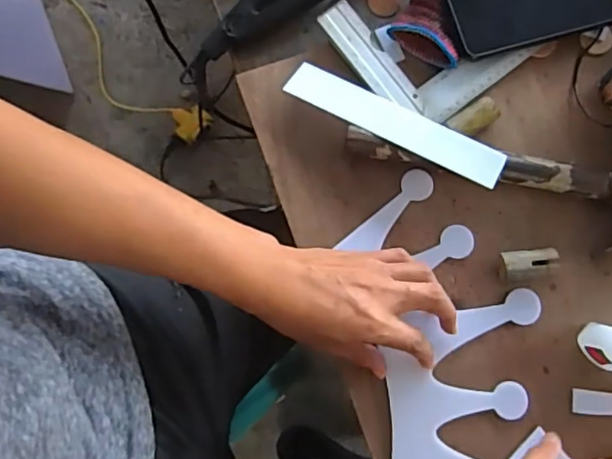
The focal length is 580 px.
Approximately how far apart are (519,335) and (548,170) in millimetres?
150

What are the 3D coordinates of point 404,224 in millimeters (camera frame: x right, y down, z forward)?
(92, -5, 528)

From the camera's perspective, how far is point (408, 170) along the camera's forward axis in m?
0.523

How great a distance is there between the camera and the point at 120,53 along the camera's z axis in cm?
135.7

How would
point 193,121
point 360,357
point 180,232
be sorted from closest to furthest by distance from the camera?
point 180,232, point 360,357, point 193,121

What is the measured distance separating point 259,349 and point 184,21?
1073 millimetres

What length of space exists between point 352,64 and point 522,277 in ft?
0.822

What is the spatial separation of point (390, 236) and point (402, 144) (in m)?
0.087

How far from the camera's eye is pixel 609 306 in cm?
50.1

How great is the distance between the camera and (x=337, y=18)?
0.531m

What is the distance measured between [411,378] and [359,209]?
0.506ft

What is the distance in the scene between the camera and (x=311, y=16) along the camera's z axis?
22.33 inches

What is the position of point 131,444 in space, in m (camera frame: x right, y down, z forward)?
(-0.124, 0.154, 0.457)

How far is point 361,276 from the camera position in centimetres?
45.9

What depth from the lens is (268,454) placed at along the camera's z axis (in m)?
1.231

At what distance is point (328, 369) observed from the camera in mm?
1185

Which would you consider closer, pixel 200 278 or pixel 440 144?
pixel 200 278

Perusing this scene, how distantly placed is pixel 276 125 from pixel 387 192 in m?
0.122

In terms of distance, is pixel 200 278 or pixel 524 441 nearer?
pixel 200 278

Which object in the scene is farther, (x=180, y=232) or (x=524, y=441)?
(x=524, y=441)

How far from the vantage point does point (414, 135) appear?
50.2cm

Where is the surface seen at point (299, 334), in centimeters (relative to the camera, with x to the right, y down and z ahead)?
(-0.3, 8.0, 45.8)

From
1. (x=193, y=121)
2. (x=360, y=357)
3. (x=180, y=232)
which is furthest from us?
(x=193, y=121)
